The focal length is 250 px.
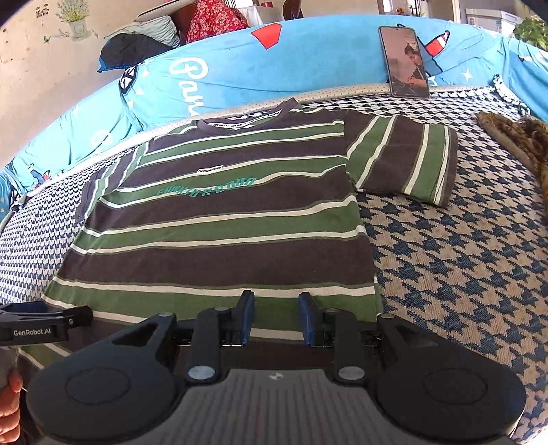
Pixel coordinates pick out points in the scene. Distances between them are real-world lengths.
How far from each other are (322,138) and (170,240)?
0.21 metres

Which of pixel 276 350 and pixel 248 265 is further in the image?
pixel 248 265

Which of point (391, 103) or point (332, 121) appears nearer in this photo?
point (332, 121)

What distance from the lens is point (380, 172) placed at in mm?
233

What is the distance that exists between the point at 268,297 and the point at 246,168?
0.17 metres

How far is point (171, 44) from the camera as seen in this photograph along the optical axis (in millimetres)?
1120

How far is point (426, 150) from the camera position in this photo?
244mm

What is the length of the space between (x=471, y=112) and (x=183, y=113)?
55.9 centimetres

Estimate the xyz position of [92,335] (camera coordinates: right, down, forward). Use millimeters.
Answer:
(-170, 91, 179)

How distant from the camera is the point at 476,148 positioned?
234 millimetres

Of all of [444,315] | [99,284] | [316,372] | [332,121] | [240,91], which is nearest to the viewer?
[316,372]

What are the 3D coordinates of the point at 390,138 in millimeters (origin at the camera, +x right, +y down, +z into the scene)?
(140, -121, 272)

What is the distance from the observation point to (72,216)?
0.37 meters

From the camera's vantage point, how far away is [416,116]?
307 millimetres

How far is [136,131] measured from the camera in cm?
48.9

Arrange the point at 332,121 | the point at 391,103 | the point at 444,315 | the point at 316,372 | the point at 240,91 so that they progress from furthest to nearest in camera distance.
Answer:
1. the point at 240,91
2. the point at 391,103
3. the point at 332,121
4. the point at 444,315
5. the point at 316,372

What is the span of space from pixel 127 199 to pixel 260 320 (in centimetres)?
29.2

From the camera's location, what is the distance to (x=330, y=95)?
0.40 m

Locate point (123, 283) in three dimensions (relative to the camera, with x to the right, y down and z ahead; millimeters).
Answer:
(-148, 44, 215)

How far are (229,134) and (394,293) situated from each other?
0.32 metres

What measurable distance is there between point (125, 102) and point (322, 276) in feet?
1.90

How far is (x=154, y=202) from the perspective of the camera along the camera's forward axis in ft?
0.99
